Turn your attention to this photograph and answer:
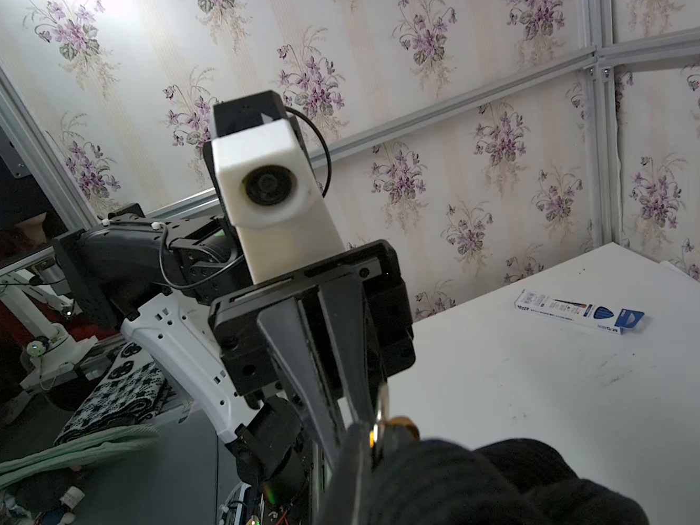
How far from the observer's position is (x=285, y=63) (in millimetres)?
618

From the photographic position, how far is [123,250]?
357 mm

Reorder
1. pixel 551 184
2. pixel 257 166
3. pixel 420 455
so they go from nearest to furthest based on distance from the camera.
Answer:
pixel 420 455, pixel 257 166, pixel 551 184

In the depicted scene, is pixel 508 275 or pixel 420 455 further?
pixel 508 275

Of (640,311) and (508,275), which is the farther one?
(508,275)

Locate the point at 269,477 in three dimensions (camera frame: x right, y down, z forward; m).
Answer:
(-0.104, 0.263, 0.492)

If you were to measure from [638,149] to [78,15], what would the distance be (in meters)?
1.02

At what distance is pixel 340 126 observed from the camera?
2.188ft

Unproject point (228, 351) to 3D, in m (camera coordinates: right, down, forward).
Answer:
(-0.056, 0.039, 0.173)

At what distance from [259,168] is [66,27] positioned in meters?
0.68

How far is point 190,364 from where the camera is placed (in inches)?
18.01

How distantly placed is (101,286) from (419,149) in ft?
1.83

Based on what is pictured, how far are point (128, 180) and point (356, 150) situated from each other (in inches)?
16.64

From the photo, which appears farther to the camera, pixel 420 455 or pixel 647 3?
pixel 647 3

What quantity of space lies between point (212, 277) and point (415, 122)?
509mm

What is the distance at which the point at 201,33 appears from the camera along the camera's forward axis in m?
0.59

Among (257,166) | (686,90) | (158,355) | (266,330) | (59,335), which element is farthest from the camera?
(59,335)

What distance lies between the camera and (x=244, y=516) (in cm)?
53.1

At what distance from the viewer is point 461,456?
0.07 metres

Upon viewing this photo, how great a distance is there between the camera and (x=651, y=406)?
1.486 ft

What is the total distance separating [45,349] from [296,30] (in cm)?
119.7

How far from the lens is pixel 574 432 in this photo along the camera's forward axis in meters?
0.46

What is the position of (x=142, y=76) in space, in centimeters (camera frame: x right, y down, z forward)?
(-35.0, -29.7, 60.7)
